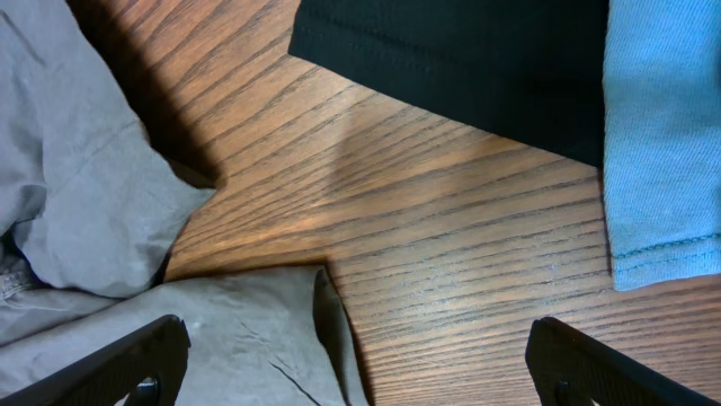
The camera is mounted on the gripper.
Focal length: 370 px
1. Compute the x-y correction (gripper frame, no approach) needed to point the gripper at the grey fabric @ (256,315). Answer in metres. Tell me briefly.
The gripper should go 0.055 metres left and 0.067 metres down.
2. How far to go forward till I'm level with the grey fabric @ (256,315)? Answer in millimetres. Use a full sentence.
The forward offset of the grey fabric @ (256,315) from the gripper's fingertips along the tool axis is 82 millimetres.
